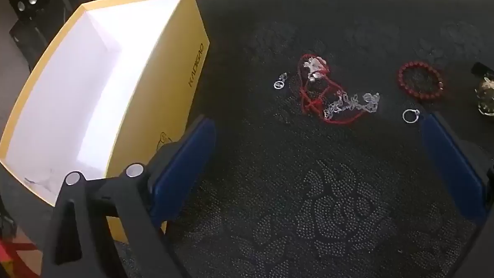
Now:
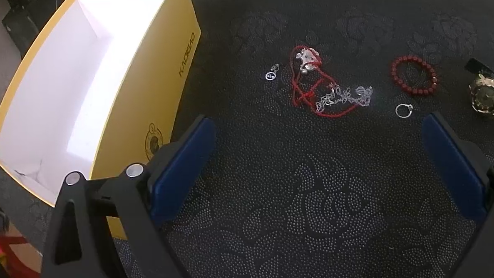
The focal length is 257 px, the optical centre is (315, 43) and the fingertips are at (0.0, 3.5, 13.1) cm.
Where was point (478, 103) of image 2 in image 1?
[485, 106]
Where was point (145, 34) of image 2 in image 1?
[154, 46]
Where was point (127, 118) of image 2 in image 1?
[139, 128]
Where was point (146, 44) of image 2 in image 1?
[155, 56]
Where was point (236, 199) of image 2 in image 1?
[247, 205]
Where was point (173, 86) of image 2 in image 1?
[183, 96]
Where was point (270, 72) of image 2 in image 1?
[278, 81]
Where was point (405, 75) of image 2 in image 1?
[411, 81]
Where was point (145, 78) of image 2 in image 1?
[157, 88]
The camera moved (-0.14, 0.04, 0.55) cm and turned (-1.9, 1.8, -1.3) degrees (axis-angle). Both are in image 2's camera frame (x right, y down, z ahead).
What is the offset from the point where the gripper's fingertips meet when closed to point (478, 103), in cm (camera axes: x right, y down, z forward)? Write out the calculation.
Same point in image 1: (485, 106)
Lens distortion: too large to triangulate
Depth ≈ 27.0 cm
Right of the camera ≈ 20.6 cm
Down from the camera ≈ 7.6 cm
From the fingertips = (right, down, depth) - fingertips = (20.6, 7.6, 27.0) - (0.0, 3.5, 13.1) = (20.6, 4.1, 13.9) cm
If I closed now, would that point be between the fingertips? no
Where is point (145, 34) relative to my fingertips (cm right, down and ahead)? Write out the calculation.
Same point in image 1: (154, 46)
Lens distortion: too large to triangulate
Depth ≈ 20.7 cm
Right of the camera ≈ -16.4 cm
Down from the camera ≈ -0.9 cm
From the fingertips = (right, down, depth) - fingertips = (-16.4, -0.9, 20.7) - (0.0, 3.5, 13.1) = (-16.4, -4.4, 7.6) cm
If I closed now, would that point be between the fingertips? no
